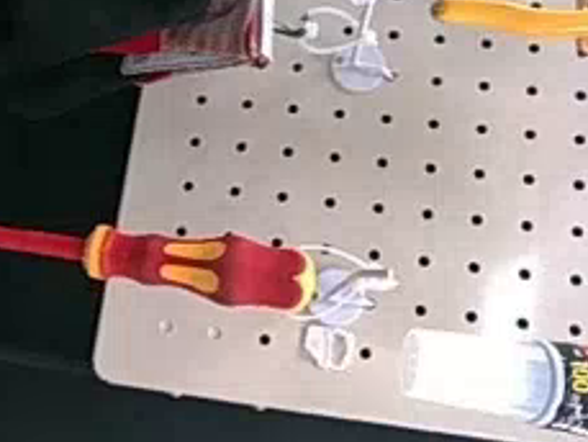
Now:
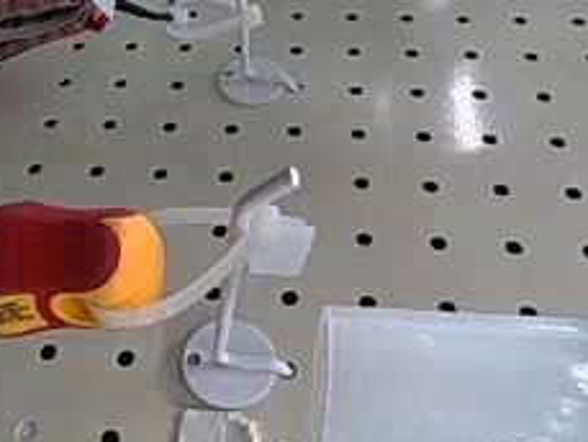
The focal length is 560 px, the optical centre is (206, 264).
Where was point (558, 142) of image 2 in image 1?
[582, 139]
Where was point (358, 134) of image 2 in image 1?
[434, 122]
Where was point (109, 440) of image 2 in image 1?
[264, 340]
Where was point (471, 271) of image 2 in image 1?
[495, 242]
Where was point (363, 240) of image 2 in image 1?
[427, 212]
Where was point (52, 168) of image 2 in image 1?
[207, 142]
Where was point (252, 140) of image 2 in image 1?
[355, 125]
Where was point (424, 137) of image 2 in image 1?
[483, 128]
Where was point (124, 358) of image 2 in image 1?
hidden
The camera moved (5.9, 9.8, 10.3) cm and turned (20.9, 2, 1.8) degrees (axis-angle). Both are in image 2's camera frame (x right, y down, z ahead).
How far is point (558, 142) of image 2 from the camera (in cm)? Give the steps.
Match in image 1: (582, 139)
Lens distortion: small
With the camera's turn undone = (582, 139) rotated by (-20.9, -2, -1.8) degrees = (547, 335)
Disparity in y = 335 − 142 = 193 px
Pixels from centre = 335 − 264 = 71 px
Depth = (focal length × move down − pixels from centre × move ahead) / disparity = (560 × 9.8 − 71 × 10.3) / 193 = (5488 − 731.3) / 193 = 4756.7 / 193 = 24.6 cm
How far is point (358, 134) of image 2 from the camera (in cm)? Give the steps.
Match in image 1: (434, 122)
Lens distortion: small
With the camera's turn undone = (434, 122) rotated by (-20.9, -2, -1.8) degrees = (405, 323)
Disparity in y = 323 − 134 = 189 px
Pixels from centre = 323 − 264 = 59 px
Depth = (focal length × move down − pixels from centre × move ahead) / disparity = (560 × 9.8 − 59 × 10.3) / 189 = (5488 − 607.7) / 189 = 4880.3 / 189 = 25.8 cm
